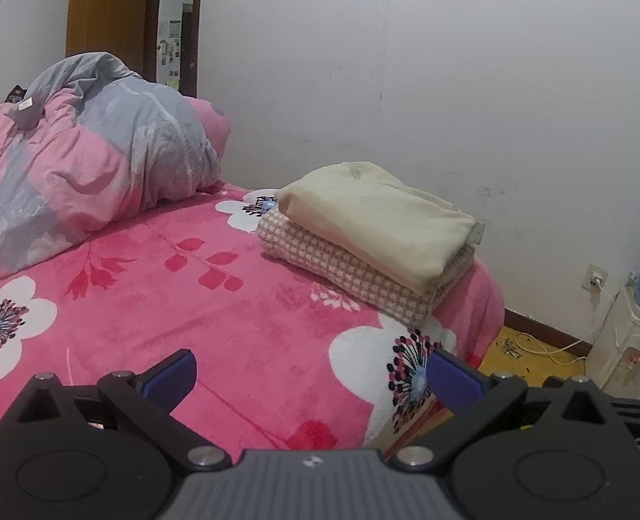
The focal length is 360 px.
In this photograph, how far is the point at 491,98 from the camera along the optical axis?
40.44 inches

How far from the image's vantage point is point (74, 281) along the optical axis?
46.1 cm

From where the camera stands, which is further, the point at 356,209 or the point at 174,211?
the point at 174,211

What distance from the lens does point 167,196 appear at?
0.714m

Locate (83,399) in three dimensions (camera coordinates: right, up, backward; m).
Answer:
(-0.064, -0.038, -0.074)

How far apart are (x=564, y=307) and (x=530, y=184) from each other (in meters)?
0.476

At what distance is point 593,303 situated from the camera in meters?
1.004

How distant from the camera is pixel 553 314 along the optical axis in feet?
3.681

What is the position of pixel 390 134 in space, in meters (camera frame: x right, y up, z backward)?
(0.277, 0.491, -1.303)

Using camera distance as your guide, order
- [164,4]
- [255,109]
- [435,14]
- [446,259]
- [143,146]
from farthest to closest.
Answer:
1. [164,4]
2. [255,109]
3. [435,14]
4. [143,146]
5. [446,259]

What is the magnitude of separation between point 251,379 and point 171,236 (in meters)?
0.392

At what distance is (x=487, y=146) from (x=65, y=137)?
124.4cm

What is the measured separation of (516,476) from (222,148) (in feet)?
3.040

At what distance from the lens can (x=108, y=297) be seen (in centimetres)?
43.7

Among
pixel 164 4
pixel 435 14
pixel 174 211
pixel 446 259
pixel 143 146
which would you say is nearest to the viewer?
pixel 446 259

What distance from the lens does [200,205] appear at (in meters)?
0.753

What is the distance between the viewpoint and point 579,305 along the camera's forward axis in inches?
41.04

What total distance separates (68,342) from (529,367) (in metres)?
1.281

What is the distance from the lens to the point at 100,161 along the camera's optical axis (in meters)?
0.571

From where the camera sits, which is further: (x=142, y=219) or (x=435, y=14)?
(x=435, y=14)

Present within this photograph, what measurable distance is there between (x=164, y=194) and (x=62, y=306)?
366 millimetres

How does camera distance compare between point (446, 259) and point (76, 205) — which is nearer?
point (446, 259)

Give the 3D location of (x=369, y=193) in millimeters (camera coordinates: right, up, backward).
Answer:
(70, 93, -487)
